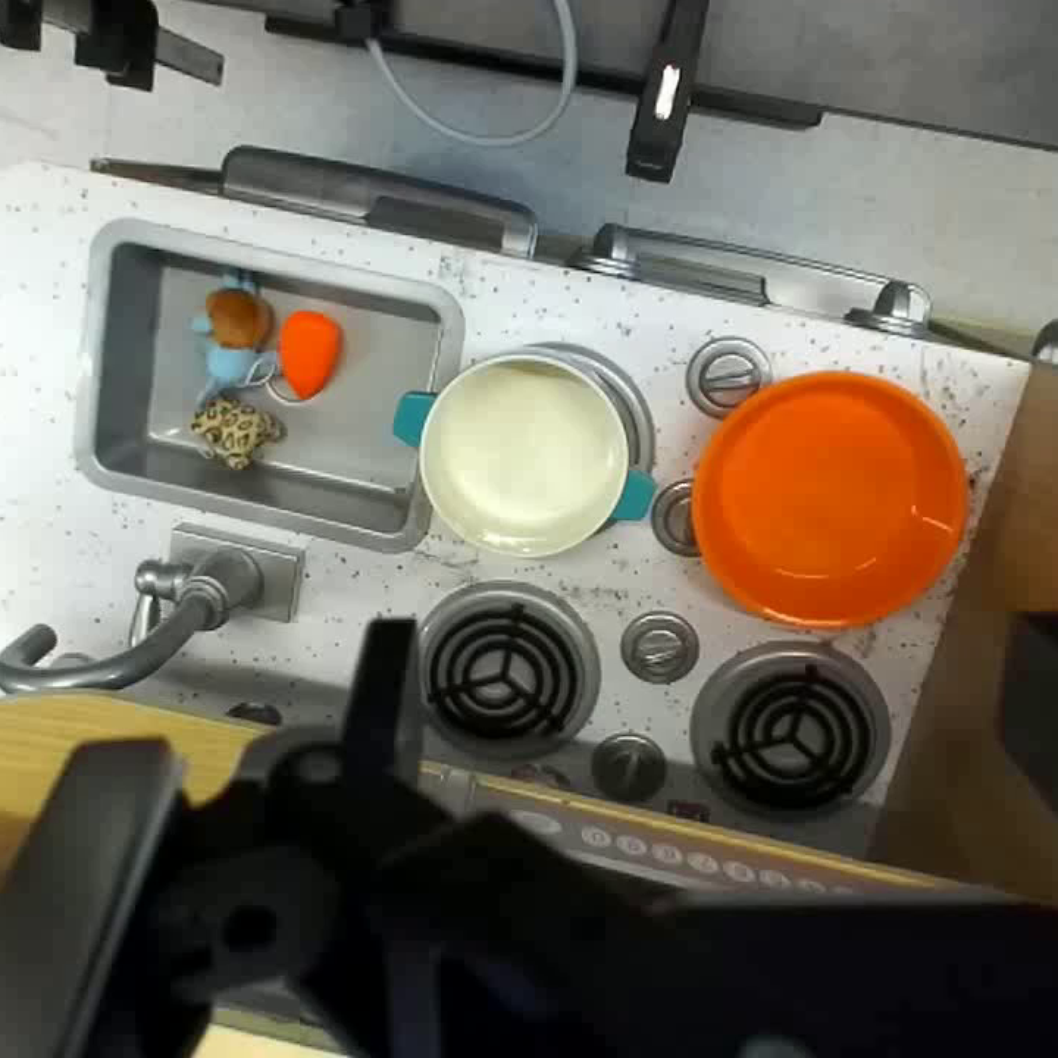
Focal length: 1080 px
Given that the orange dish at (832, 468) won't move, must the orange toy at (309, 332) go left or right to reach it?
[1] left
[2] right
[2]
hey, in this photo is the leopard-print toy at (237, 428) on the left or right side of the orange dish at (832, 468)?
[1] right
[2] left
[2]
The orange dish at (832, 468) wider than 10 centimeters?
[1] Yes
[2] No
[1]
